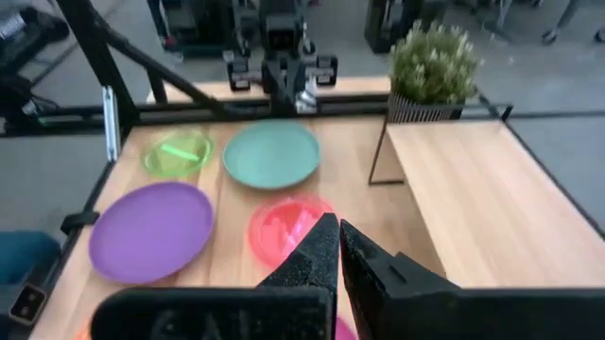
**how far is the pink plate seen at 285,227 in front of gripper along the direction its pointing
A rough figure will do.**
~365 millimeters

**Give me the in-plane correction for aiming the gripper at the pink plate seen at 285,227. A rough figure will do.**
left 47 millimeters and down 220 millimeters

